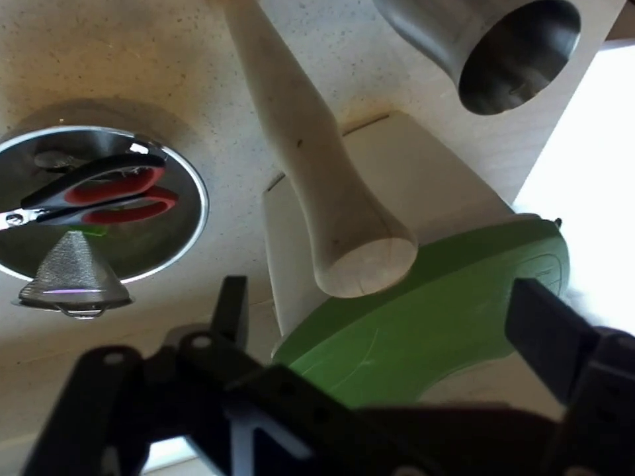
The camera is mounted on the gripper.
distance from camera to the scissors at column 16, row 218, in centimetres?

Looks like 36.0 cm.

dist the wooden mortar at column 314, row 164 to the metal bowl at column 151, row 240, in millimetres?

They're about 305 mm apart.

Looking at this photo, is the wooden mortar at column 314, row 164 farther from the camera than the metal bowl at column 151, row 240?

no

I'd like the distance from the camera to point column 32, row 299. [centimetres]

About 37.2 cm from the camera.

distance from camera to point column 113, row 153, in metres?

Point column 113, row 153 sits about 0.397 m away.

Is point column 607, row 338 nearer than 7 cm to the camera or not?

no

